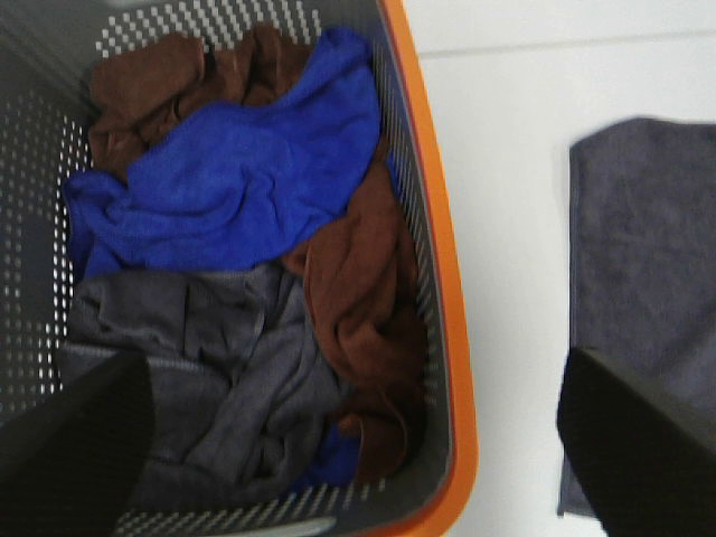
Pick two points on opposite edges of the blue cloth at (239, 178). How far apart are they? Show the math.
Real size: about 25.9 cm
Edge pixels: (75, 273), (377, 100)
Size in the image = sqrt((377 - 75)^2 + (273 - 100)^2) = 348 px
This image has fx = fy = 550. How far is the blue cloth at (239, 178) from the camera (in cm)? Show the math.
Distance = focal length * real size / size in the image = 550 * 25.9 / 348 = 40.9 cm
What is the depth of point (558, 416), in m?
0.123
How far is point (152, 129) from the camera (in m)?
0.439
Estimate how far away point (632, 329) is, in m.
0.440
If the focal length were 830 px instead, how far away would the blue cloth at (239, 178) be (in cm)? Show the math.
Distance = focal length * real size / size in the image = 830 * 25.9 / 348 = 61.8 cm
